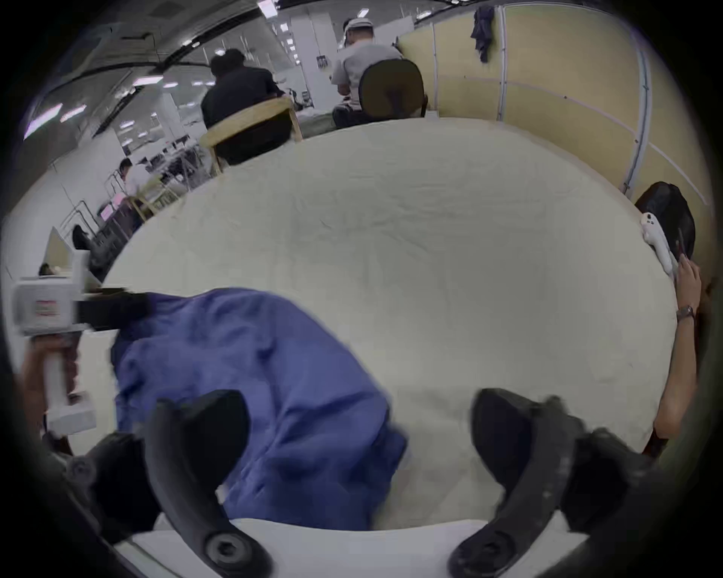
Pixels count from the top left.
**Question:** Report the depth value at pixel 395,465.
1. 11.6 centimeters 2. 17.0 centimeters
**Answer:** 1

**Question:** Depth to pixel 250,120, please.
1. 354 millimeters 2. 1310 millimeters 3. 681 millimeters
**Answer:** 3

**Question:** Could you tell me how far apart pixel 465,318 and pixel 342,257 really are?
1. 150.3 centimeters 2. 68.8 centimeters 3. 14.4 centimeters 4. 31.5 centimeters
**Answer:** 3

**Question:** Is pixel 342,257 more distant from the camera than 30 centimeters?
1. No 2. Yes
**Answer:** 1

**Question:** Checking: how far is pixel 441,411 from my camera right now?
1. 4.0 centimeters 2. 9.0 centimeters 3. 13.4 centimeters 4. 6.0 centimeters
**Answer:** 3

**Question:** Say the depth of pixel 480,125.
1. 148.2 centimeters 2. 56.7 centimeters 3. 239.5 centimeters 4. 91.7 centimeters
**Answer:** 2

